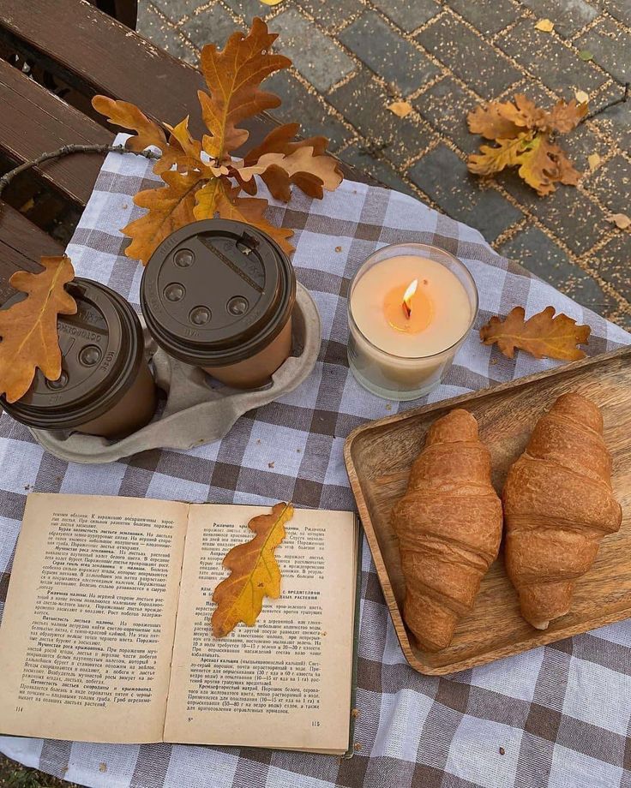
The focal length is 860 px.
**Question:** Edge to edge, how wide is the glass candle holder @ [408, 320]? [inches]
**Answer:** 3

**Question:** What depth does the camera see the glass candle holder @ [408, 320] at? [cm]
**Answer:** 56

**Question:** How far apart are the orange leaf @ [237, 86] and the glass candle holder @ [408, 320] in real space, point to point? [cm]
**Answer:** 19

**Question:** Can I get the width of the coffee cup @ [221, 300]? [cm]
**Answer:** 9

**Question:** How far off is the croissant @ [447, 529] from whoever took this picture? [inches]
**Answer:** 21

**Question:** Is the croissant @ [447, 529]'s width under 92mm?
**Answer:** yes

